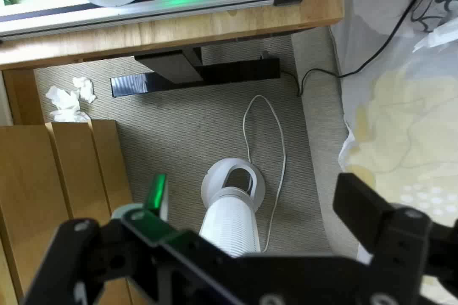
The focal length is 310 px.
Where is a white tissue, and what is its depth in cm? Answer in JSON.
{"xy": [82, 83], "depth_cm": 130.3}
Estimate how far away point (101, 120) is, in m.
1.15
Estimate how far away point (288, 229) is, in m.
1.27
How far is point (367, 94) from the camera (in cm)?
61.7
